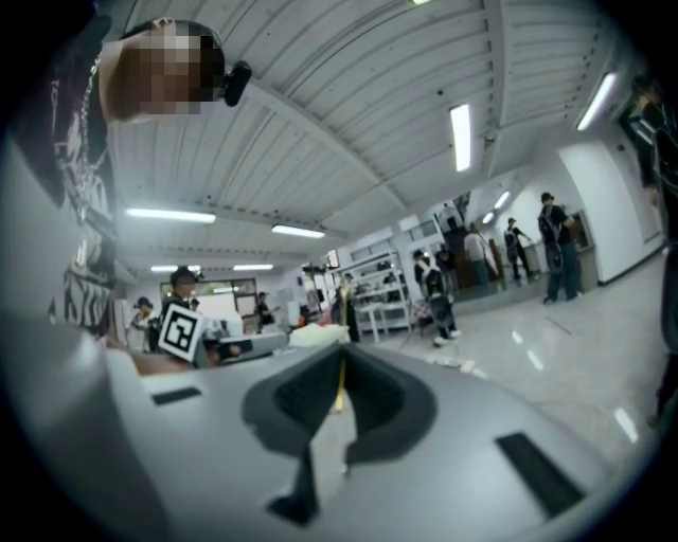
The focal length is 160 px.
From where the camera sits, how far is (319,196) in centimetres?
271.2

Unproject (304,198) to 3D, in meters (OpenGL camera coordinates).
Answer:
(-0.709, 1.231, -2.666)

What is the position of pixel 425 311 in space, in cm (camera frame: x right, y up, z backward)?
(146.2, -80.7, -262.7)

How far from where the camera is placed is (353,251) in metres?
6.053

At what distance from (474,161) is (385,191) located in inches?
77.64

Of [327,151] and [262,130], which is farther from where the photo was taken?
[327,151]

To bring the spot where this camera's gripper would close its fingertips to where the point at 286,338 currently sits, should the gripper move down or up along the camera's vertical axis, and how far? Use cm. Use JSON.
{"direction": "down", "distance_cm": 6.3}

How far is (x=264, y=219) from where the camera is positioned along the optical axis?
277.2cm

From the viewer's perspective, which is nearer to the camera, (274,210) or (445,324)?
(445,324)

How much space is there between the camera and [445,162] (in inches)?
89.96

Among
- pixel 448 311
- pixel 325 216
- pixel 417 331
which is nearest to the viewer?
pixel 448 311

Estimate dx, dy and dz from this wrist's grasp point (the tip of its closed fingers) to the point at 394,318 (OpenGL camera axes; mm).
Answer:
(1405, -1364, -4071)

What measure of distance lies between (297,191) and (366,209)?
176.9 cm

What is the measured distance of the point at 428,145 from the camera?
6.128 feet

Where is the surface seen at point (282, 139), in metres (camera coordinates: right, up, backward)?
(-0.694, 1.438, -1.432)

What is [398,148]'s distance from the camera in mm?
1912

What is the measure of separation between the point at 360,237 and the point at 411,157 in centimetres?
271.7

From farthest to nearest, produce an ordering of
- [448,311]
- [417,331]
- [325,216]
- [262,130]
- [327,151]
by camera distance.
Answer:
[325,216]
[417,331]
[448,311]
[327,151]
[262,130]

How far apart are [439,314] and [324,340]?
5.633 feet

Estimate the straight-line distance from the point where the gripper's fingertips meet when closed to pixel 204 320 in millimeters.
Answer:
237

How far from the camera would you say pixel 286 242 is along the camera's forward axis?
443.8 cm

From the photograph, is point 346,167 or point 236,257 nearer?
point 346,167

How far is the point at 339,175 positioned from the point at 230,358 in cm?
263.0

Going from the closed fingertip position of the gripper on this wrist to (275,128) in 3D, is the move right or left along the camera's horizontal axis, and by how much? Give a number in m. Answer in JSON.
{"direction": "left", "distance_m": 0.709}

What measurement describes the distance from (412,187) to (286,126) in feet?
8.883

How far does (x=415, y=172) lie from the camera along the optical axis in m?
2.501

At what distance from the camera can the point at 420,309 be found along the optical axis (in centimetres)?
268.1
